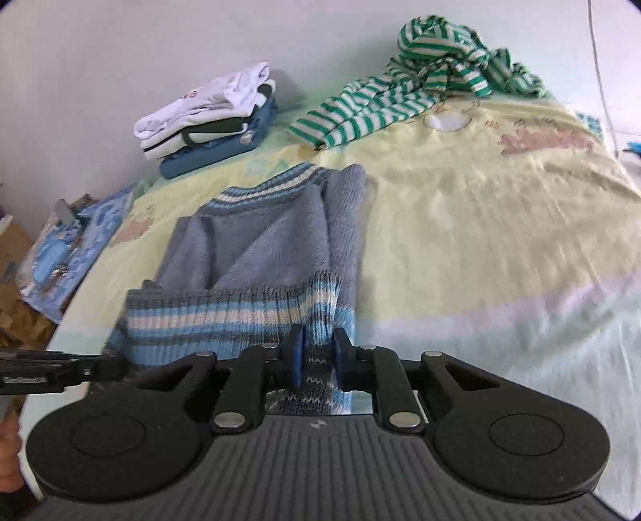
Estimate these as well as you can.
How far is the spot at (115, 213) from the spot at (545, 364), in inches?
about 33 in
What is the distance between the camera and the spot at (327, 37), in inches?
about 18 in
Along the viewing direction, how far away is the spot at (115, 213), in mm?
about 623 mm
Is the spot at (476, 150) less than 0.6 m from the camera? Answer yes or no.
yes
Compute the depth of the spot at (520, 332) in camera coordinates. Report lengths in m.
about 0.14 m
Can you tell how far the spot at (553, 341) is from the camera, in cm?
about 13 cm
